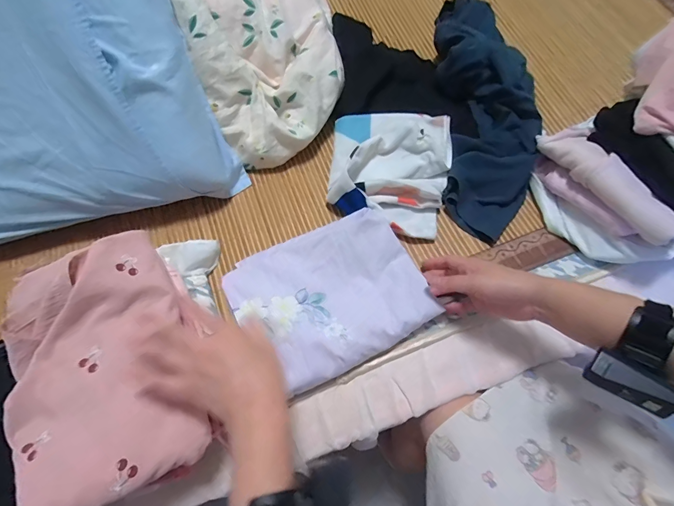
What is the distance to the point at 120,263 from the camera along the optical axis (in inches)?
16.34

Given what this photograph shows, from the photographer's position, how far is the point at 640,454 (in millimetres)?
394

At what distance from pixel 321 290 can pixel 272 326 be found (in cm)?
8.5

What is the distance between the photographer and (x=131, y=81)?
45.6 cm

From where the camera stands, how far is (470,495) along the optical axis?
0.407m

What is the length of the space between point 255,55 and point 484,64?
15.10 inches

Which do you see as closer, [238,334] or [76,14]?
[238,334]

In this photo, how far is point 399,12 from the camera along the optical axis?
0.762 meters

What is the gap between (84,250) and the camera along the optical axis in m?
0.401

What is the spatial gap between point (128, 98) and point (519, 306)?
21.82 inches

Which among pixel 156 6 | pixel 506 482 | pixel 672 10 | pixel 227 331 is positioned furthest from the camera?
pixel 672 10

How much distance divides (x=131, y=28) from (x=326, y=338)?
1.515ft

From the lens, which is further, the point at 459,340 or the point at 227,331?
the point at 459,340

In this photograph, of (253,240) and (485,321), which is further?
(253,240)

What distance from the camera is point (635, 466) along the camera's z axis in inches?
15.40

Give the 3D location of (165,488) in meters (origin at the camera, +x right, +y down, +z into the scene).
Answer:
(-0.210, 0.289, 0.431)

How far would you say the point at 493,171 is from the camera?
1.821 ft

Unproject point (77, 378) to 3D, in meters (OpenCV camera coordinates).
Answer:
(-0.284, 0.138, 0.384)

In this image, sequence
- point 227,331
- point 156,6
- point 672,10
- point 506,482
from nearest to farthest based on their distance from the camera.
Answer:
point 227,331 < point 506,482 < point 156,6 < point 672,10

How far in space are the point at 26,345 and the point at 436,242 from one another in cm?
53.8

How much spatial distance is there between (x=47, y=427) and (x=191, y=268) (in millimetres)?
236

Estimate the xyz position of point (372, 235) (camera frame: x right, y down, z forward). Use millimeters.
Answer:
(53, -26, 520)

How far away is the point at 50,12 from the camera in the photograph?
0.426 meters
